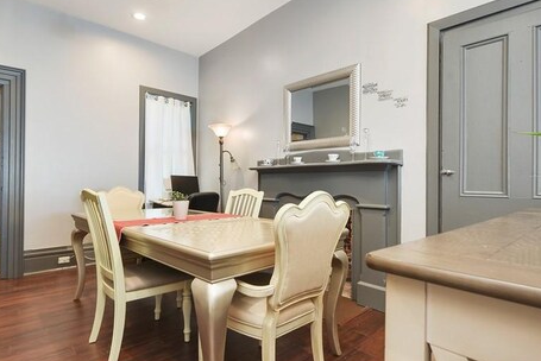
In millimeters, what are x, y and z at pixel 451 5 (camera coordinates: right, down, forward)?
(1294, -1277, 2361)

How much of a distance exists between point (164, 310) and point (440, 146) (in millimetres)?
2446

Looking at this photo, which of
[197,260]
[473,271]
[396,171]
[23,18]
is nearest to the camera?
[473,271]

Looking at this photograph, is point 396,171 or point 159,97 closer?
point 396,171

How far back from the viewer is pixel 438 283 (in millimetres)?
551

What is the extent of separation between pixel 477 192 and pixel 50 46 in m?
4.32

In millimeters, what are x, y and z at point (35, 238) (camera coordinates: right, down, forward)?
(-2575, 627, 3170)

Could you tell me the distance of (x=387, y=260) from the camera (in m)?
0.61

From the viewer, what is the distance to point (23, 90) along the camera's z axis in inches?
120

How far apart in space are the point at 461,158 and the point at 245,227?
5.30ft

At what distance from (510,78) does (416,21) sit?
79 cm

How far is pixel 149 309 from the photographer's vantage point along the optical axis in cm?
244

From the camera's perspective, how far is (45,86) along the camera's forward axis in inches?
126

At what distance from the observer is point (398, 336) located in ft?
2.07

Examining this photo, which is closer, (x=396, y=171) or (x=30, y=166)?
(x=396, y=171)

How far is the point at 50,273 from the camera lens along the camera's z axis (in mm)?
3205

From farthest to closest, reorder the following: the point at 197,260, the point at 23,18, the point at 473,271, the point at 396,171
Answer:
the point at 23,18 → the point at 396,171 → the point at 197,260 → the point at 473,271

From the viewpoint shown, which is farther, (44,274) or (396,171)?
(44,274)

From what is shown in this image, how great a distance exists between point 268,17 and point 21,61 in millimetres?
2785

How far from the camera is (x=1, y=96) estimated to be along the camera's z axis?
296 centimetres

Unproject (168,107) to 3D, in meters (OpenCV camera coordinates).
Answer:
(-1.50, -1.06, 4.35)

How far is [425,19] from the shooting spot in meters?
2.47

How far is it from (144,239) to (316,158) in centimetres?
199
